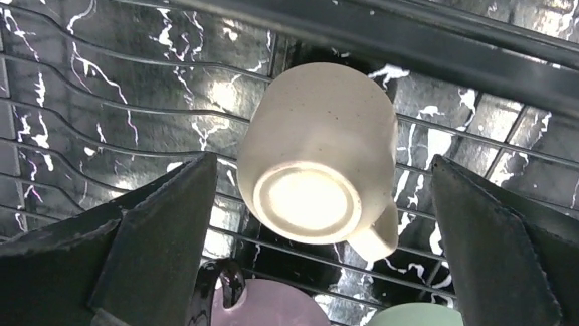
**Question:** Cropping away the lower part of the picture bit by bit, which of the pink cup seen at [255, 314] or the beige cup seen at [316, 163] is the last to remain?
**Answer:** The beige cup.

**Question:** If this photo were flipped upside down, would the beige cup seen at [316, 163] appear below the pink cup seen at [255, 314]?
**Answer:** Yes.

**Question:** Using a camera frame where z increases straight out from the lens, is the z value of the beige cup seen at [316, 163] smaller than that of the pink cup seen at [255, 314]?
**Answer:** Yes.

